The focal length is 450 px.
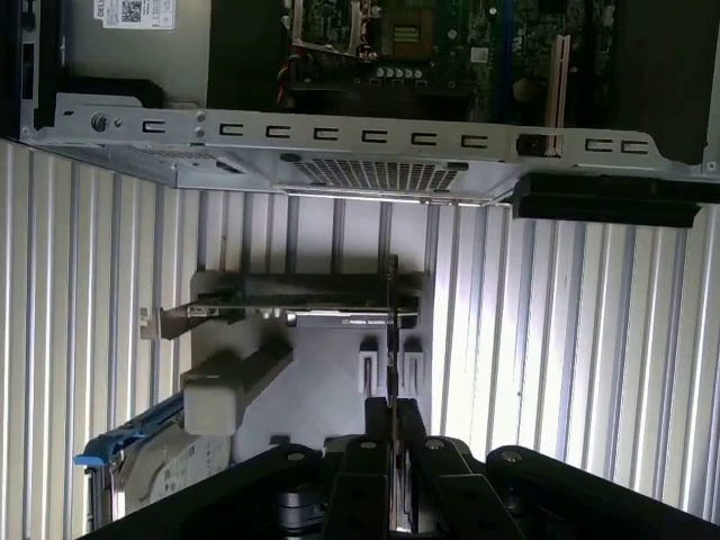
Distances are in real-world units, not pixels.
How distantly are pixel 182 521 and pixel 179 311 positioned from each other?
0.23 metres

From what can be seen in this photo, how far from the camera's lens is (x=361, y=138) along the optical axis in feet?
0.65

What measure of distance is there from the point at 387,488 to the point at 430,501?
1.2 centimetres

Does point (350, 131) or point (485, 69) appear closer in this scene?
point (350, 131)

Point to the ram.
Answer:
(390, 338)

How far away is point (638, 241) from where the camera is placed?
355 millimetres

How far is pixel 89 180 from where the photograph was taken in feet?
1.26

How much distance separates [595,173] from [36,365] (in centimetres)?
46.7

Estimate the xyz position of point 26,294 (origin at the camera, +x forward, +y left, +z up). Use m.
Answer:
(0.396, 0.301, -0.018)

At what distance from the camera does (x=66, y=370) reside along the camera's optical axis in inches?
15.70

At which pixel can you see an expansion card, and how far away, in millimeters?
[304, 315], 299 millimeters

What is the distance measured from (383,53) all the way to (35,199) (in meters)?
0.33

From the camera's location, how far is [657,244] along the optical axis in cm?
35.4

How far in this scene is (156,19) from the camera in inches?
8.65

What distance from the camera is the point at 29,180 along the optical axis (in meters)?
0.39

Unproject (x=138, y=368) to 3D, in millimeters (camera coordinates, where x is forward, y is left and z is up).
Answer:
(394, 198, -84)

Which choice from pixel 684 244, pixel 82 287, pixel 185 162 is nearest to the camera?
pixel 185 162

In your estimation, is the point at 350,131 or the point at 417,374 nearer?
the point at 350,131

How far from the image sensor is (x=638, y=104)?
0.30m
